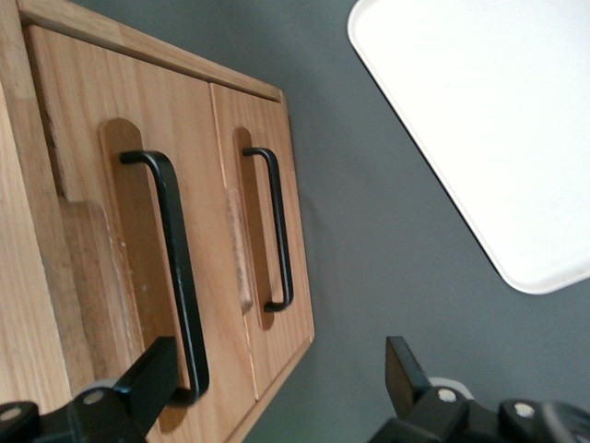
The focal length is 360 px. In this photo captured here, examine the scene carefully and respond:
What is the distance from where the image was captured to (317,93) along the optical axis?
447 mm

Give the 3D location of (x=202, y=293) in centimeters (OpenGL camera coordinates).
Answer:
(-7.7, -5.7, -28.3)

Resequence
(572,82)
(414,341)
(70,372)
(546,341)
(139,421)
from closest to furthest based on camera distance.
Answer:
(139,421) → (70,372) → (572,82) → (546,341) → (414,341)

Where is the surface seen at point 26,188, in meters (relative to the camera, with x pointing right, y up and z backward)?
(-0.127, 0.015, -0.163)

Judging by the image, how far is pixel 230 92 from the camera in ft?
1.122

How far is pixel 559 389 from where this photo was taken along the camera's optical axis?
15.83 inches

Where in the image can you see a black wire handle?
[180, 269]

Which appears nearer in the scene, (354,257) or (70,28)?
(70,28)

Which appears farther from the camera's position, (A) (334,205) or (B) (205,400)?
(A) (334,205)

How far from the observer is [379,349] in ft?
1.571

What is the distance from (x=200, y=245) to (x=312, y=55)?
0.950 feet

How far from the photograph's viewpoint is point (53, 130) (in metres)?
0.181

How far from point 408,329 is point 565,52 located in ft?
1.141

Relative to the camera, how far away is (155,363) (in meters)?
0.122

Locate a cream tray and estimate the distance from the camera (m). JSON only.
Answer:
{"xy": [480, 120], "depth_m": 0.384}

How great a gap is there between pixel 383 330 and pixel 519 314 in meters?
0.162

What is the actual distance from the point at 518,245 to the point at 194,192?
347 millimetres

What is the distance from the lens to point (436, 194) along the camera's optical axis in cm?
41.6

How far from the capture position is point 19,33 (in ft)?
0.549
